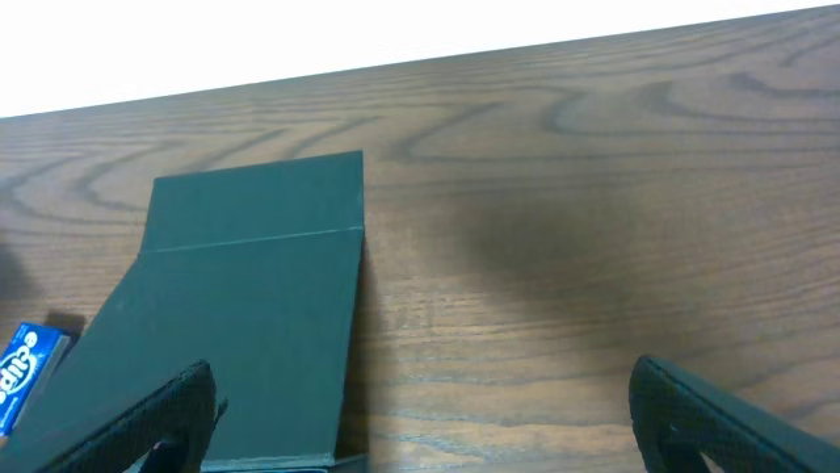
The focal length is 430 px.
How far away along the pointing direction is the blue wrapper at <36, 340> from the gripper fingertips? Reply in plain English.
Along the tool axis, the blue wrapper at <36, 340> sits beyond the tool tip by 0.188m.
am i left of the blue wrapper at <36, 340>
Nope
